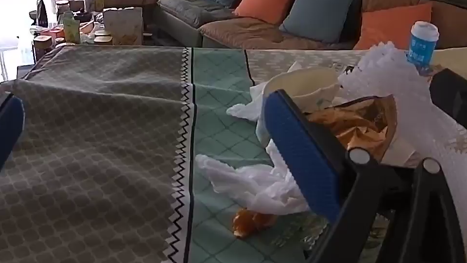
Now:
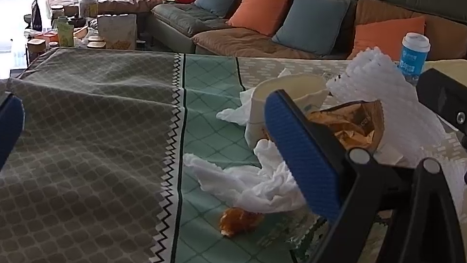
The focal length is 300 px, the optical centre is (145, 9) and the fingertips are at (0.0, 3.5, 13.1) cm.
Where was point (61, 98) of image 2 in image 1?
[69, 98]
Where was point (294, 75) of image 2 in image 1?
[305, 69]
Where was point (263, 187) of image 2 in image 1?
[277, 189]
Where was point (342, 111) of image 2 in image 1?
[355, 106]
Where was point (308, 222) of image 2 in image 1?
[321, 221]
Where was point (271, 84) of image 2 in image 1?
[279, 80]
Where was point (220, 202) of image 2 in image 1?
[233, 202]
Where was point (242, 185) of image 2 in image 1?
[256, 186]
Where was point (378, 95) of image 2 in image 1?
[391, 90]
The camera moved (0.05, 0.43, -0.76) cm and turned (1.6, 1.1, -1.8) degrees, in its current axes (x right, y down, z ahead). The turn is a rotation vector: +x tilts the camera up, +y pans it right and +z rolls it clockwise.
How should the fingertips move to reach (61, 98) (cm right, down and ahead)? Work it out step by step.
In image 1: (69, 98)
Lens distortion: small
Corrected for the turn = (69, 98) rotated by (-1.6, -1.1, 1.8) degrees = (59, 105)
Shift in y = 105 - 98 = 7 px, too small to triangulate
Depth ≈ 31.2 cm
Right of the camera ≈ -9.3 cm
Down from the camera ≈ 9.8 cm
Offset = (right, down, depth) - fingertips = (-9.3, 9.8, 31.2) - (0.0, 3.5, 13.1) = (-9.3, 6.3, 18.1) cm
Between the fingers? no
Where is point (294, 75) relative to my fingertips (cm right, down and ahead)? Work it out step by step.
In image 1: (305, 69)
Lens distortion: too large to triangulate
Depth ≈ 25.4 cm
Right of the camera ≈ 14.1 cm
Down from the camera ≈ 6.3 cm
Offset = (right, down, depth) - fingertips = (14.1, 6.3, 25.4) - (0.0, 3.5, 13.1) = (14.1, 2.8, 12.3) cm
Between the fingers? no
